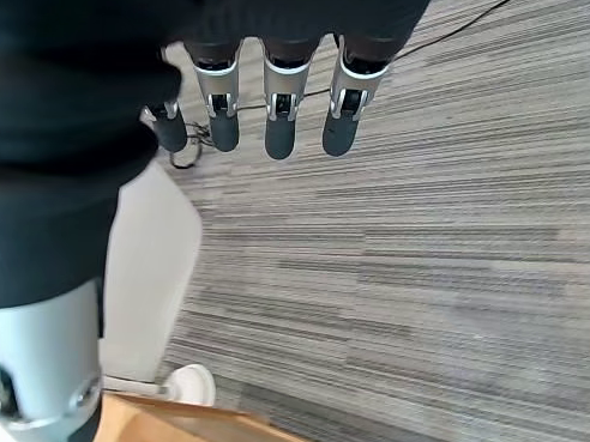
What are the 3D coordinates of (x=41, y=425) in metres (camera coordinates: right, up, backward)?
(-0.047, -0.038, -0.064)

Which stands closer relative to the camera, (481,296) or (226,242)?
(481,296)

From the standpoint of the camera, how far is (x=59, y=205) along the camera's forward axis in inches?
2.09

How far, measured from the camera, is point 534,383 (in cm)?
54.0

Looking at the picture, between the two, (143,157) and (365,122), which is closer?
(143,157)

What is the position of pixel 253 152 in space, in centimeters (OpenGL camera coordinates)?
(-11.2, 18.2, -100.6)

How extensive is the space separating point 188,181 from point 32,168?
3.510ft

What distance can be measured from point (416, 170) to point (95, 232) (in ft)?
2.488

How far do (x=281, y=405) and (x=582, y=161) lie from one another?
0.631 m

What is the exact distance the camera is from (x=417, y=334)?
62.9 centimetres

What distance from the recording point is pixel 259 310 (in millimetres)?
777

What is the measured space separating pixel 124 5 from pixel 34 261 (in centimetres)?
4.0

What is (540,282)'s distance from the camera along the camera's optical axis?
0.593 m

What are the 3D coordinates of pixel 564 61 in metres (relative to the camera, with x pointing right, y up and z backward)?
(0.470, 0.280, -0.734)

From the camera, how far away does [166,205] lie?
2.800 ft

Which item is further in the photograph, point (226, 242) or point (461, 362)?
point (226, 242)

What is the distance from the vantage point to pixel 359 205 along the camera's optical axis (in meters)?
0.788

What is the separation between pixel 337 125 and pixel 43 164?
0.458 feet

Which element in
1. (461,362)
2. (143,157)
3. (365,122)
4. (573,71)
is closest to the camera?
(143,157)

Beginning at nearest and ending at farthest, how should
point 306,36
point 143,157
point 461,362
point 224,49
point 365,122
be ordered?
1. point 143,157
2. point 306,36
3. point 224,49
4. point 461,362
5. point 365,122

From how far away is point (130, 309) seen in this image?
2.436ft

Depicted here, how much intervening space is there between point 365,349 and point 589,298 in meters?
0.315

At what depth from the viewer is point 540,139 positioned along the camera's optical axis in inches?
27.18
